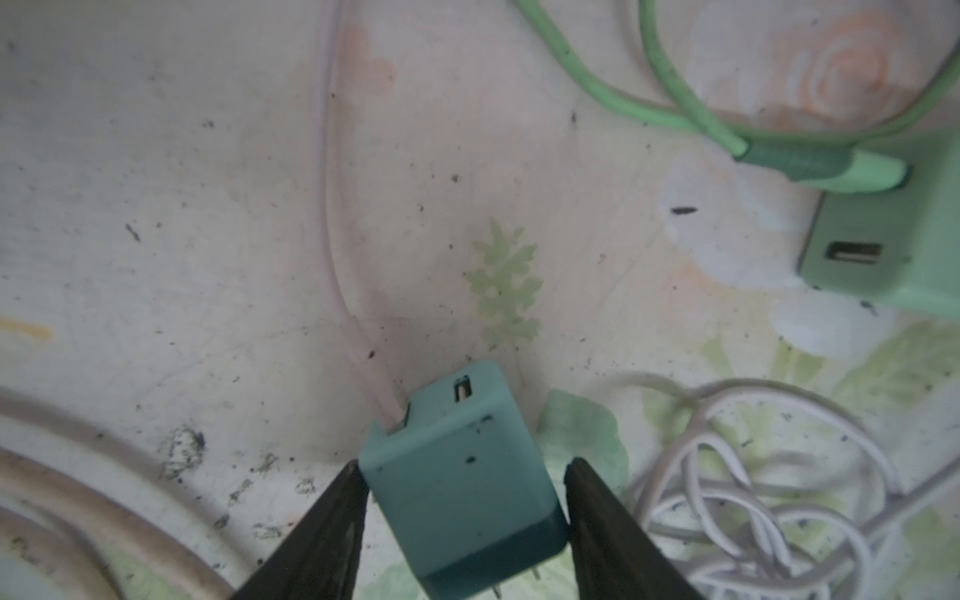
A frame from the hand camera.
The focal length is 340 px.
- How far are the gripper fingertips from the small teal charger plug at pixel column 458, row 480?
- 1.8 centimeters
